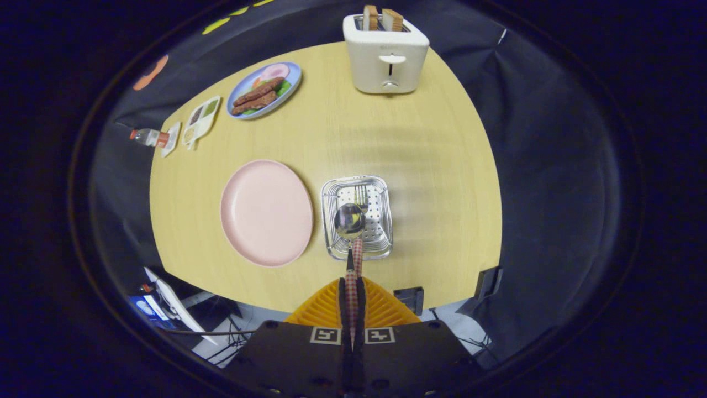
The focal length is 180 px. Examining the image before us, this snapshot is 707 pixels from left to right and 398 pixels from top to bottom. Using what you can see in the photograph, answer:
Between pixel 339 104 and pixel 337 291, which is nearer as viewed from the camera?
pixel 337 291

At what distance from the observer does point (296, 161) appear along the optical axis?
0.996 feet

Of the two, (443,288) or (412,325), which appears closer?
(412,325)

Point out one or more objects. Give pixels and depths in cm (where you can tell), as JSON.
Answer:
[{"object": "shiny metal spoon", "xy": [350, 221]}, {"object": "metal fork", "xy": [361, 197], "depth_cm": 29.3}, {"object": "square silver wire cutlery holder", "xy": [381, 246]}, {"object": "white toaster", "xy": [385, 52]}, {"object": "round pink plate", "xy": [266, 212], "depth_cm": 30.2}, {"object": "light wooden table", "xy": [431, 166], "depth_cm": 29.3}]

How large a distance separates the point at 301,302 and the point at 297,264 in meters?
0.106

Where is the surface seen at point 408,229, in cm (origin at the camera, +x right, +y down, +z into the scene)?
(8.6, 5.3, 29.5)

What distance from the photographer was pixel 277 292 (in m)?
0.306

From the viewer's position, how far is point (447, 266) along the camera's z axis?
29.0cm

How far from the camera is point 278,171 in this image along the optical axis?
0.946ft

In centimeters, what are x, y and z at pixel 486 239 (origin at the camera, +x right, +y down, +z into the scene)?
(26.2, 8.7, 28.7)

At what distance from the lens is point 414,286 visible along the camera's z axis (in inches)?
11.54

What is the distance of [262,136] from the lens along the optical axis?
0.307m

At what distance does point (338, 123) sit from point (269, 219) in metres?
0.241

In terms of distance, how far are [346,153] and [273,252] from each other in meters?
0.251

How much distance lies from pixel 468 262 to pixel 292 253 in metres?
0.341

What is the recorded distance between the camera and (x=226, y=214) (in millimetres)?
283

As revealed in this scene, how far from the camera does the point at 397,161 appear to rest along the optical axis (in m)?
0.296

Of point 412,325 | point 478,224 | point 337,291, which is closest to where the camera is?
point 412,325
